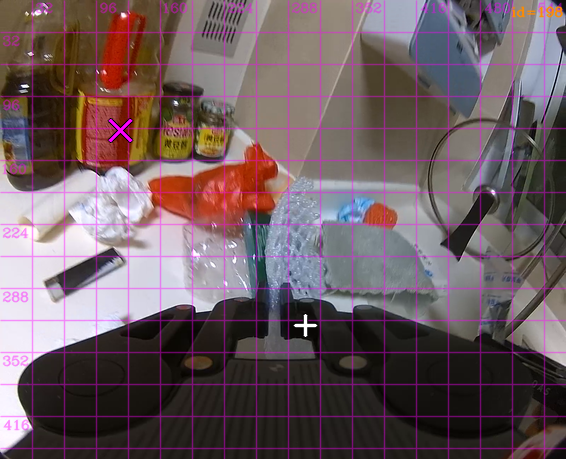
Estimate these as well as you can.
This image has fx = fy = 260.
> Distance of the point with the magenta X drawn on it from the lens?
10.7 in
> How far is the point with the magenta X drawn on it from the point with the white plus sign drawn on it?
12.2 in
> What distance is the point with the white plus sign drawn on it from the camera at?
3.9 in
